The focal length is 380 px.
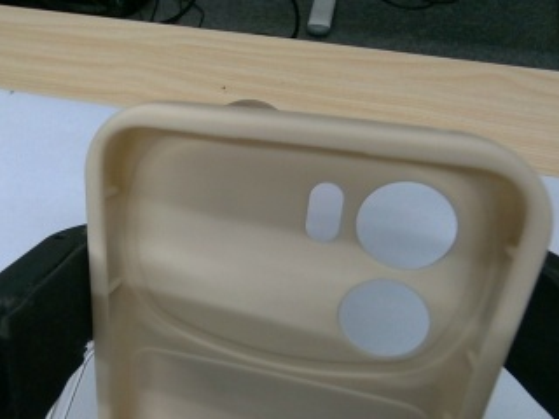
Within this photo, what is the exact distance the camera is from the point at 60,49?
247 millimetres

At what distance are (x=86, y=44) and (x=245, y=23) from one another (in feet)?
3.304

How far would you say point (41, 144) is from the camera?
0.674 feet

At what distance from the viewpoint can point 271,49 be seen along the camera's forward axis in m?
0.243

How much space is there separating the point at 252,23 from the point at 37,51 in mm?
1015

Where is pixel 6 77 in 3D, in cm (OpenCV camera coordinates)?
(-17.9, -8.7, 23.2)

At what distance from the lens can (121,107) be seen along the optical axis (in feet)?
0.719

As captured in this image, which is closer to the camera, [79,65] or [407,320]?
[407,320]

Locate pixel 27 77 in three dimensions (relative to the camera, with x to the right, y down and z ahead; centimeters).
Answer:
(-16.5, -8.6, 23.2)

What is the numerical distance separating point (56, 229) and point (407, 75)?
0.215 metres

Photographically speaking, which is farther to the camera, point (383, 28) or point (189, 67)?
point (383, 28)

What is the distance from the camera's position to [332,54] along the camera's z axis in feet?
0.787

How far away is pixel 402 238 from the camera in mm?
183

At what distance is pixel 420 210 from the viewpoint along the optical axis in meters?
0.188

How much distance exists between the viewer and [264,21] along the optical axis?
1149 mm

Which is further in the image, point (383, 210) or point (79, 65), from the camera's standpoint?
point (79, 65)

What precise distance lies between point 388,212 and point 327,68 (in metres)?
0.101
